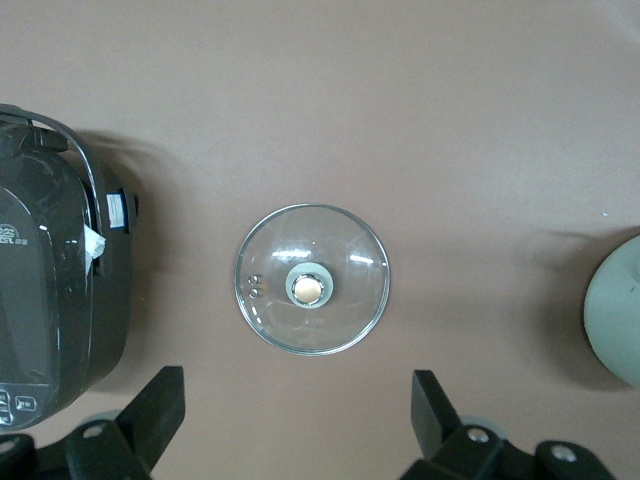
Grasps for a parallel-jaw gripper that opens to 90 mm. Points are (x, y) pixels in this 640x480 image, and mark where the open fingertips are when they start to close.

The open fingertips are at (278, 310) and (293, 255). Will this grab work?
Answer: No

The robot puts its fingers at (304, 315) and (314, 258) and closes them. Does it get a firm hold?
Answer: Yes

